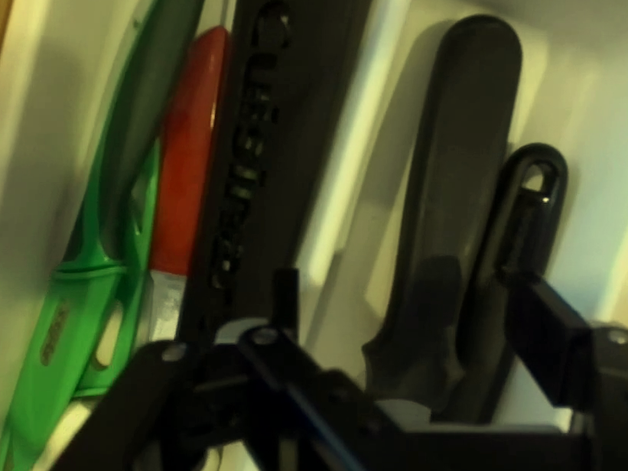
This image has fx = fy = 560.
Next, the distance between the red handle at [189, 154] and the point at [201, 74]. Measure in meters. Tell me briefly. Approximately 0.027 metres.
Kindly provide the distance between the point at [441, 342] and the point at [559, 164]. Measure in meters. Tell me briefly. My estimate is 0.075 metres.
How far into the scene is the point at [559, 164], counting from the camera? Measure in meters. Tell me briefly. I'd say 0.198 metres.
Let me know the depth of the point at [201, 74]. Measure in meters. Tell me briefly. I'd say 0.190 metres.
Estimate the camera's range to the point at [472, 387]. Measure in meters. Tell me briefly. The depth is 0.200 metres.
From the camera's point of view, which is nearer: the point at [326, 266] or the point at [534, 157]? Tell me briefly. The point at [326, 266] is closest.
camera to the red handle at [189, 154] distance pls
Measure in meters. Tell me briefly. 0.194 metres or so.
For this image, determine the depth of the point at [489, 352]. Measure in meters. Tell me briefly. It's roughly 0.200 metres from the lens.
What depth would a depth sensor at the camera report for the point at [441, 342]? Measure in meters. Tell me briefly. That's 0.187 metres.
